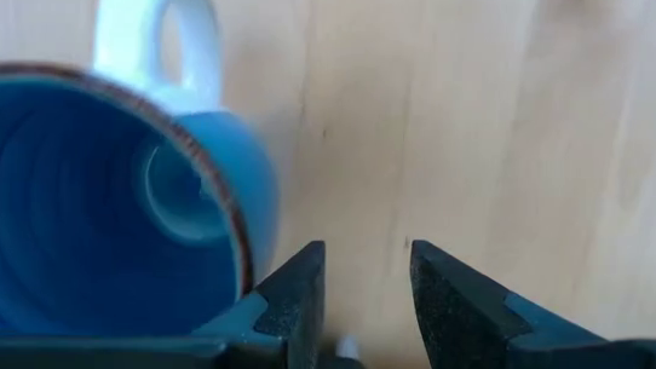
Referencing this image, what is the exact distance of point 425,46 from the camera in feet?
0.55

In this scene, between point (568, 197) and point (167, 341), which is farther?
point (568, 197)

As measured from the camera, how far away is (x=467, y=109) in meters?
0.17

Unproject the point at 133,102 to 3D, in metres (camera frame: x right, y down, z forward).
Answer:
(-0.037, -0.016, 0.074)

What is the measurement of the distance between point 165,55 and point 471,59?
0.430 ft

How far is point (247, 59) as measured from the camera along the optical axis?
16.8 cm

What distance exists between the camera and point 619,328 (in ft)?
0.63

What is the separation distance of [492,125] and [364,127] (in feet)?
0.18

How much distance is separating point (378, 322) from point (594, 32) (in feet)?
0.53

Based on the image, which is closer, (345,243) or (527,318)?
(527,318)

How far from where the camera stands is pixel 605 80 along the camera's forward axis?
0.17m

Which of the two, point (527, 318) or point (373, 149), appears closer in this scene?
point (527, 318)

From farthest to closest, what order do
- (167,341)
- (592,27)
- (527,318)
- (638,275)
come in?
(638,275)
(592,27)
(527,318)
(167,341)

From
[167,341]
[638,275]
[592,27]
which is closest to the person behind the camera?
[167,341]

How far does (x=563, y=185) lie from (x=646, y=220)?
1.76 inches

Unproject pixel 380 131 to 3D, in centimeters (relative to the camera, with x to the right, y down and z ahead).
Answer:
(2.3, -2.3, 17.4)

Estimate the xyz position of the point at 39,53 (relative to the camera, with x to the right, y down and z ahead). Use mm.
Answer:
(-125, -57, 169)

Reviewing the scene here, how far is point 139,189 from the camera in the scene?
16.3cm

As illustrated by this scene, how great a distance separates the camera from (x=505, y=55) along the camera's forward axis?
0.545 feet

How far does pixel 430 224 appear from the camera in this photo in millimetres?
182

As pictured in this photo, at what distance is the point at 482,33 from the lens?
0.17m

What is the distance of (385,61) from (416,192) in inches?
2.36

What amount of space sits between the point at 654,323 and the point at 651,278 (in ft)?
0.08
